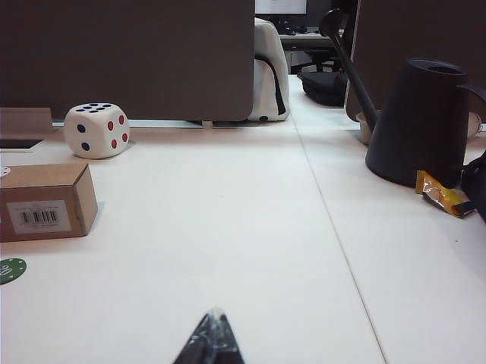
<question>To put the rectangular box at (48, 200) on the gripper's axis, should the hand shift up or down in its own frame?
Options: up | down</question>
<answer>down</answer>
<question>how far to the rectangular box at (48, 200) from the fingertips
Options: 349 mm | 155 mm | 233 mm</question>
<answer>349 mm</answer>
